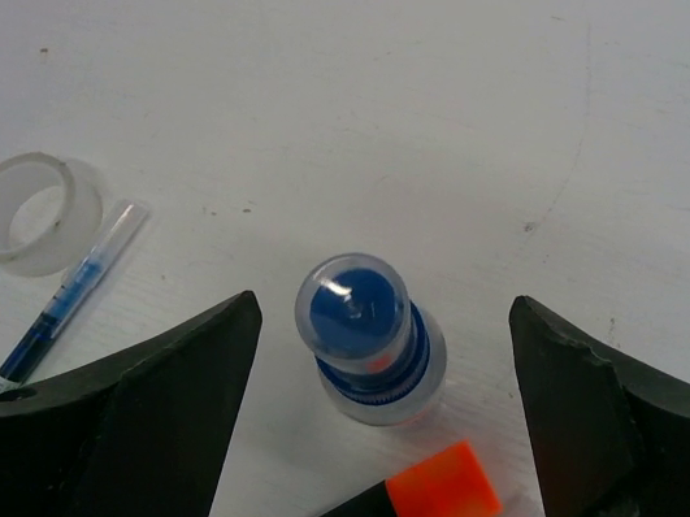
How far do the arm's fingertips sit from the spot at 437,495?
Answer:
0.068 m
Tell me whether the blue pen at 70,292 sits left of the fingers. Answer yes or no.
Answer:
yes
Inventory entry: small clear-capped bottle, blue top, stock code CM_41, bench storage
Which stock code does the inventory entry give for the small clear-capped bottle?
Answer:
The stock code given is CM_41.
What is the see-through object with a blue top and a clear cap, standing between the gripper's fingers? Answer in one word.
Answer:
Bottle
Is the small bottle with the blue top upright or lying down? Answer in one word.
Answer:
Upright
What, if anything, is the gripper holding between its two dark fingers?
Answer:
Nothing, the fingers are open
